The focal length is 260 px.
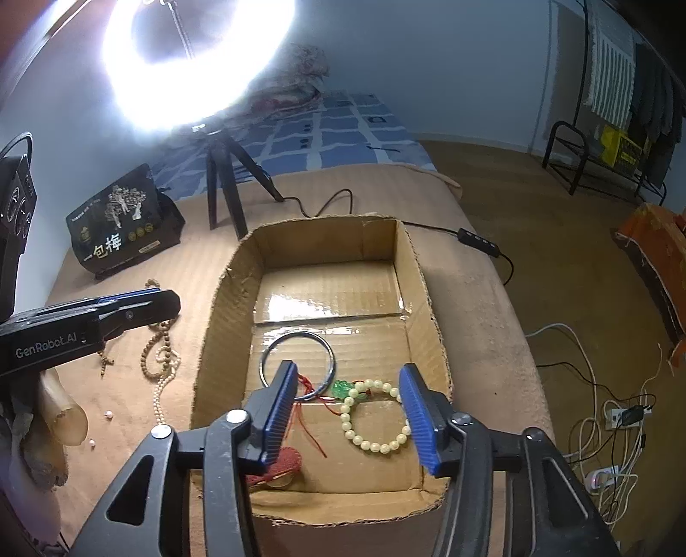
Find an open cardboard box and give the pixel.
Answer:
[429, 309]

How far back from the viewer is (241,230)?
1.105ft

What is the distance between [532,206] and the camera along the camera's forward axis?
37.65 inches

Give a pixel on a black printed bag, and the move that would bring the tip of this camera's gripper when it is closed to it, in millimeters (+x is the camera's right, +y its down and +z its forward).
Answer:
[124,227], offset (-380, -157, 196)

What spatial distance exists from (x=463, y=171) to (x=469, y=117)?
21.83 inches

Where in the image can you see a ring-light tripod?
(223, 189)

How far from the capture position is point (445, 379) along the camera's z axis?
163mm

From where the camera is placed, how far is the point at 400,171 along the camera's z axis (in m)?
0.464

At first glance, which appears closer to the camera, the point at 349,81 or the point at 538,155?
the point at 349,81

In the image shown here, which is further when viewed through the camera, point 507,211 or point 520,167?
point 520,167

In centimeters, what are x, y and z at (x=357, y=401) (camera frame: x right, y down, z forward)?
(1.1, 8.8, 21.2)

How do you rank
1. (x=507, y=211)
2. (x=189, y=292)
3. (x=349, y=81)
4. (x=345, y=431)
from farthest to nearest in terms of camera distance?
1. (x=349, y=81)
2. (x=507, y=211)
3. (x=189, y=292)
4. (x=345, y=431)

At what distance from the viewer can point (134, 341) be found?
271 millimetres

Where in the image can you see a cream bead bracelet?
[373,446]

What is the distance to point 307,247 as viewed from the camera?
0.969 feet

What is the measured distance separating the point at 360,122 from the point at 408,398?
89.8 centimetres

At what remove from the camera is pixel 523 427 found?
0.186 metres

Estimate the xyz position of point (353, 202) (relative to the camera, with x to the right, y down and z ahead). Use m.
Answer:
(0.014, -0.150, 0.399)

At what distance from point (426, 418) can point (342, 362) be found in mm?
164

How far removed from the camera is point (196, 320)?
285 millimetres

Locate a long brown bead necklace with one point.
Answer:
(150, 364)

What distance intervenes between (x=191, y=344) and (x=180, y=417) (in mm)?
87

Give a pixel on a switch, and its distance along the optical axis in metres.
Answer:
(478, 242), 0.332 metres
